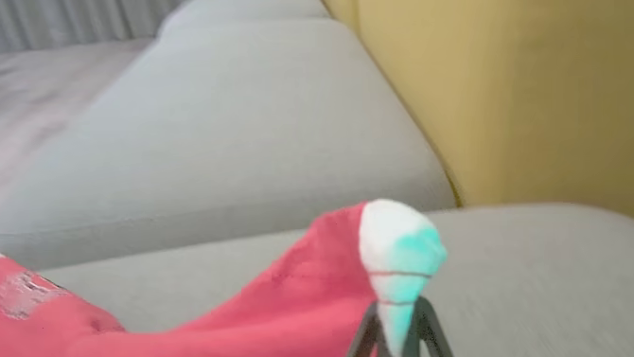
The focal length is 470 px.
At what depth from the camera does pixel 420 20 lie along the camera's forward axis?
2.440ft

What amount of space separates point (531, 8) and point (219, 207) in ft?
1.25

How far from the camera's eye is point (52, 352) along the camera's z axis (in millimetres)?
233

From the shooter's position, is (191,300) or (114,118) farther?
(114,118)

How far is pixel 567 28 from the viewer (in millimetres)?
440

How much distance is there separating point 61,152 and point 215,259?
39.8 centimetres

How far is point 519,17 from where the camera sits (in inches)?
18.00

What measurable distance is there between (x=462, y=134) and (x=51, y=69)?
2.76 m

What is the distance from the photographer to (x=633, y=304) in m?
0.27

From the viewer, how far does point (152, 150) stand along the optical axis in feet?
2.09

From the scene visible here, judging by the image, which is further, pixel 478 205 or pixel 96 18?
pixel 96 18

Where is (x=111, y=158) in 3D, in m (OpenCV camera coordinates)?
(-0.248, -0.020, 0.631)

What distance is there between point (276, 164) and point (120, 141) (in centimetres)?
22.0

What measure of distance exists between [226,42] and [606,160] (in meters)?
0.90

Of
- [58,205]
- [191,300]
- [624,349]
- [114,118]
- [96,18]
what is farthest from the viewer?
[96,18]

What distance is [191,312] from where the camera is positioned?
1.027 ft

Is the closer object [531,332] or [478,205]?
[531,332]

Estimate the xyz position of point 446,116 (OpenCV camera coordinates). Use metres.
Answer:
(0.172, -0.082, 0.632)

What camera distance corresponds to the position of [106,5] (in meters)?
3.35

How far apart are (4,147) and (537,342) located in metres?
1.99

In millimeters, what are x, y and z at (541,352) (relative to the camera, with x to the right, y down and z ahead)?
(129, 99, 242)

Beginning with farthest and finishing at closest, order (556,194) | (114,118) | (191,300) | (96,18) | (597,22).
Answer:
(96,18), (114,118), (556,194), (597,22), (191,300)

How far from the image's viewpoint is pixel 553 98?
469 millimetres
